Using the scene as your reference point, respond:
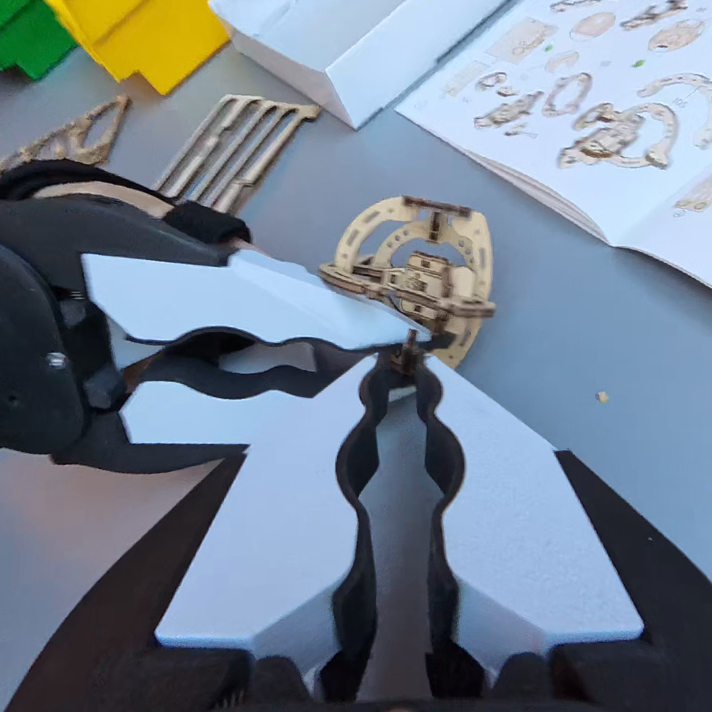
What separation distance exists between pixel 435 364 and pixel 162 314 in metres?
0.084

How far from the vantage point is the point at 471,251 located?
154mm

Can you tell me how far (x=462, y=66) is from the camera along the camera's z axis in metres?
0.263

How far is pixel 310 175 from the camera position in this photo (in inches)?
11.00

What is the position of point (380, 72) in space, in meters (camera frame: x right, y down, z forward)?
(0.015, -0.144, 0.267)

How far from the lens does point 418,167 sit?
242 millimetres

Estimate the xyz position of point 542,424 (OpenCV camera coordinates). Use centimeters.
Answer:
(6.0, 2.2, 15.1)

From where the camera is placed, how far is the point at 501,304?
181 mm

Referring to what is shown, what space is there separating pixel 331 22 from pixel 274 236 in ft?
0.614

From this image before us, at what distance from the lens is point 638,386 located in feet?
0.469

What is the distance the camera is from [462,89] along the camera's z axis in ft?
0.836

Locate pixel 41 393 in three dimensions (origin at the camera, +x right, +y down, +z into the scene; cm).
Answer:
(-9.8, 1.3, 16.7)

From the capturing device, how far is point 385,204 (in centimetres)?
15.5

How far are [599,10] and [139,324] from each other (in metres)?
0.249

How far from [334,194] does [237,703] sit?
23.8 cm

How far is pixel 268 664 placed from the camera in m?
0.059
